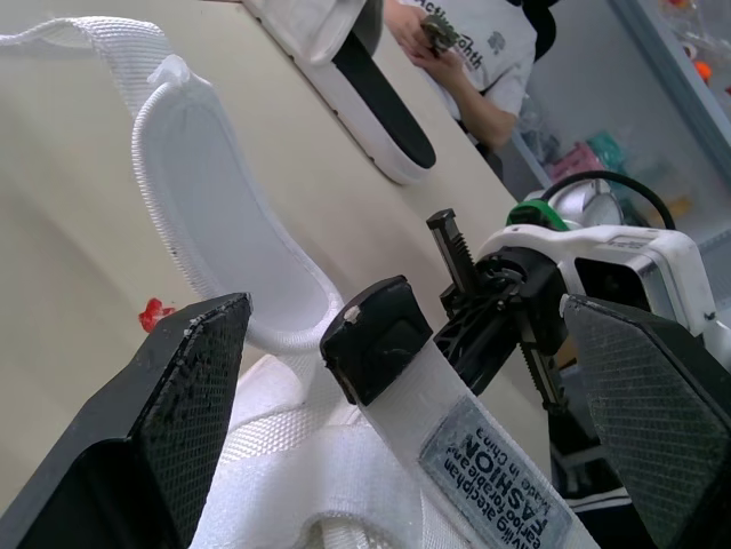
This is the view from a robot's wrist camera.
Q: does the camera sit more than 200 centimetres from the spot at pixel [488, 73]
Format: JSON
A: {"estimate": false}
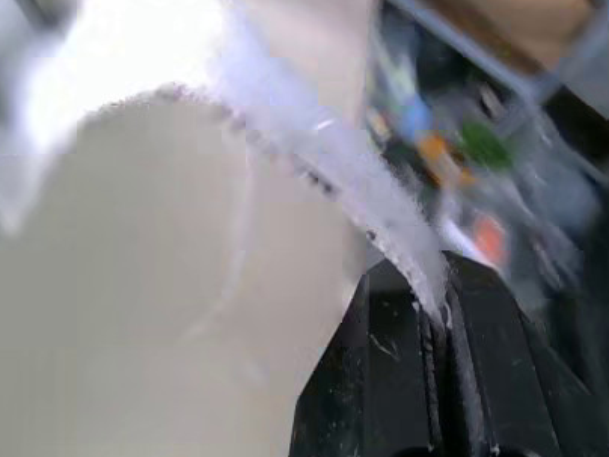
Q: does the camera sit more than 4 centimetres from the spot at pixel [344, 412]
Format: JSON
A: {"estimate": true}
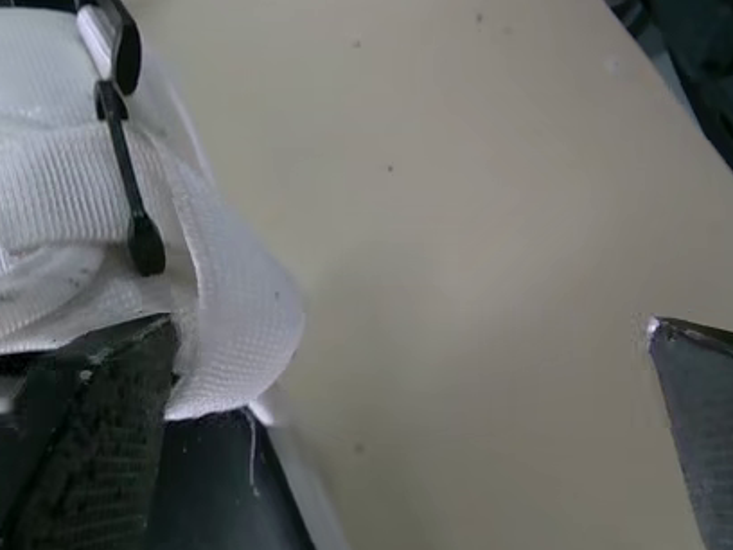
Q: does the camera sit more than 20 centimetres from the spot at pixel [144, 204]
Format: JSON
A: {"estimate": false}
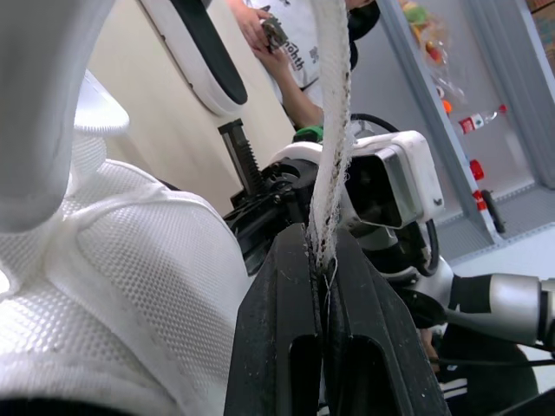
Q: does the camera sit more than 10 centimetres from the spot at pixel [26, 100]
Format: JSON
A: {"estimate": false}
